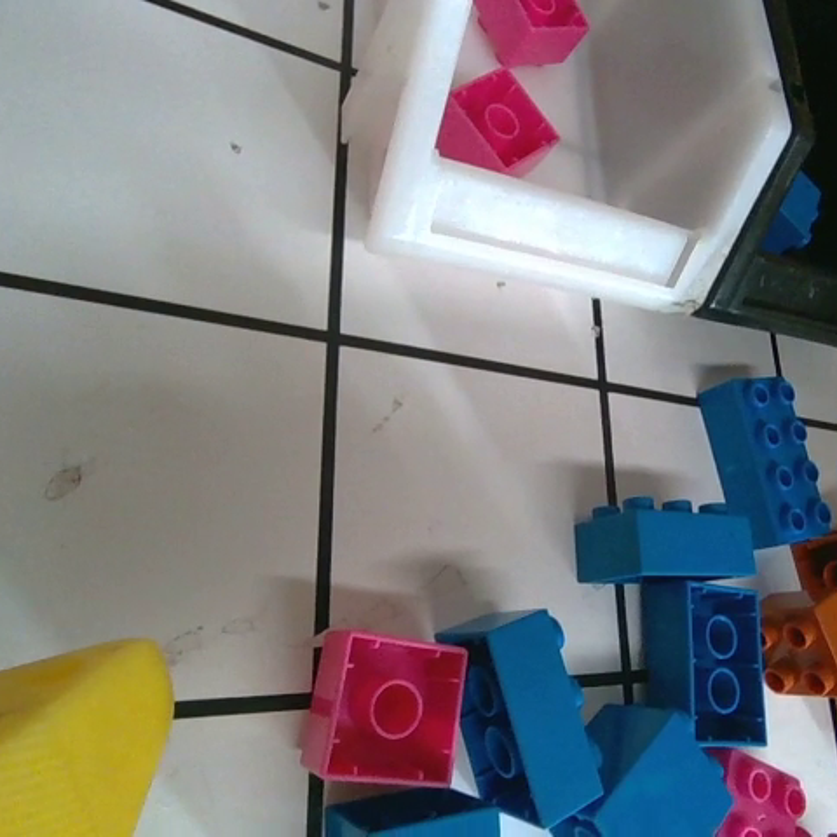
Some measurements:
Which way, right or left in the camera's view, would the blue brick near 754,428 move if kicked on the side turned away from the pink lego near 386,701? Left.
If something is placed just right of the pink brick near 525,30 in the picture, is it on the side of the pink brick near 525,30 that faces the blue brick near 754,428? Yes.
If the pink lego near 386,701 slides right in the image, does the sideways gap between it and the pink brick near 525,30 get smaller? Yes.
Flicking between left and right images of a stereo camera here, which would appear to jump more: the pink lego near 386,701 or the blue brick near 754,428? The pink lego.
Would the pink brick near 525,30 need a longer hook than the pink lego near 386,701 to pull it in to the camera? Yes.
